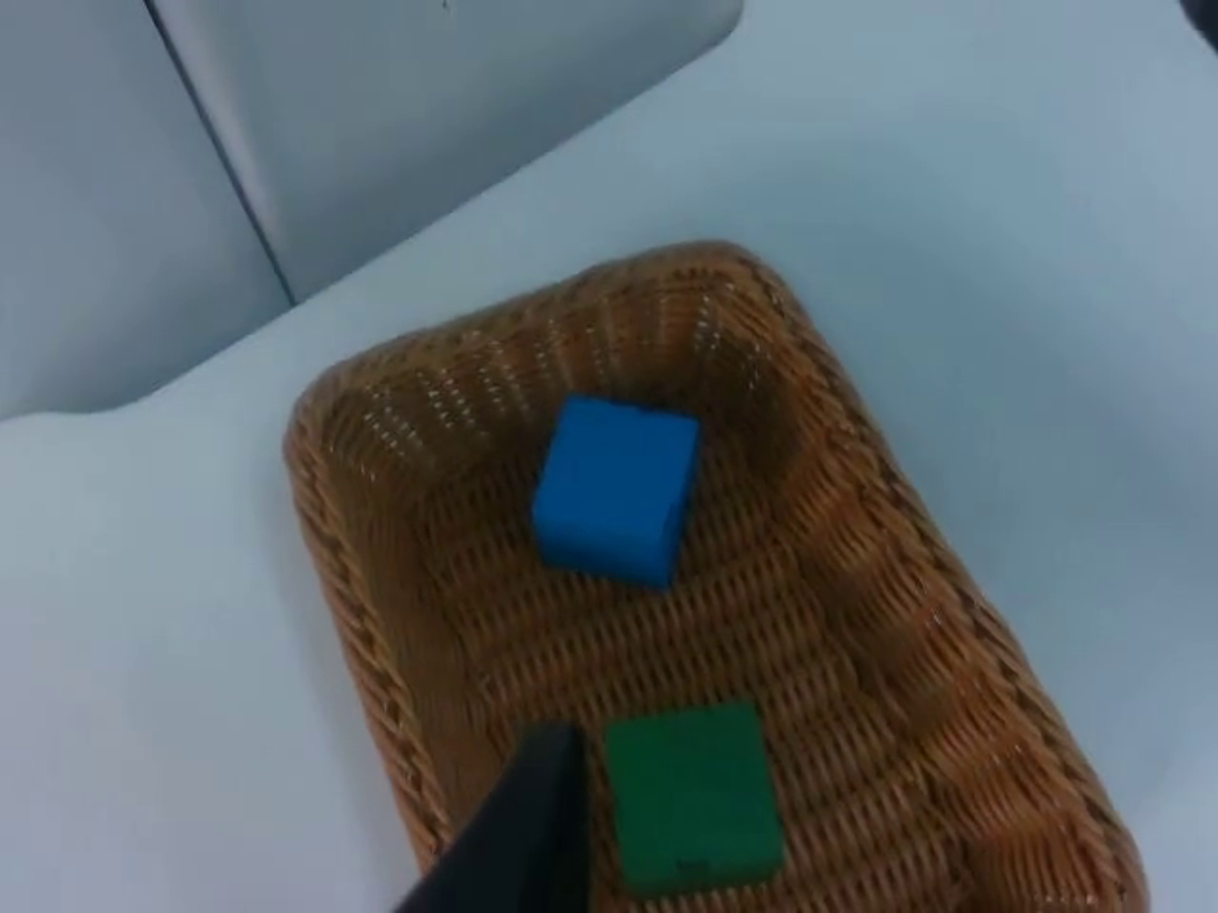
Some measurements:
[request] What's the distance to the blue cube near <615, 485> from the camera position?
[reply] about 406 millimetres
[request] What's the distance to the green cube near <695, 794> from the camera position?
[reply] about 358 millimetres
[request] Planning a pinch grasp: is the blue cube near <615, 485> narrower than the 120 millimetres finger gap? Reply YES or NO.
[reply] YES
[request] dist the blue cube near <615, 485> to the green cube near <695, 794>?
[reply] about 108 millimetres
